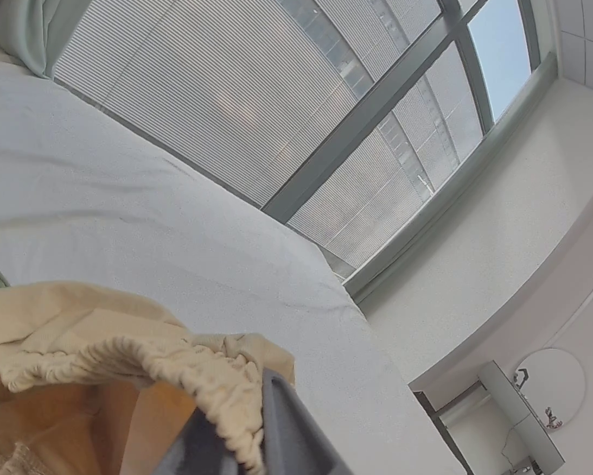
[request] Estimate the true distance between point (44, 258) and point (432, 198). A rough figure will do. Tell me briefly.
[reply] Straight-line distance, point (44, 258) to point (432, 198): 2.2m.
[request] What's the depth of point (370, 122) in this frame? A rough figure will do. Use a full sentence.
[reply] By my estimate, point (370, 122) is 1.4m from the camera.
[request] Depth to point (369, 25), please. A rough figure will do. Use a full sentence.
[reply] From the viewpoint of this photo, point (369, 25) is 1.2m away.
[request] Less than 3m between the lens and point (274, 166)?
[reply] Yes.
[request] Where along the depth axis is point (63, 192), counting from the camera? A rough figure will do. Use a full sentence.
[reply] Point (63, 192) sits 0.4m from the camera.
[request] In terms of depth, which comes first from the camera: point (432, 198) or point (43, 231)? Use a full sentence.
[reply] Between point (432, 198) and point (43, 231), the lens is nearest to point (43, 231).
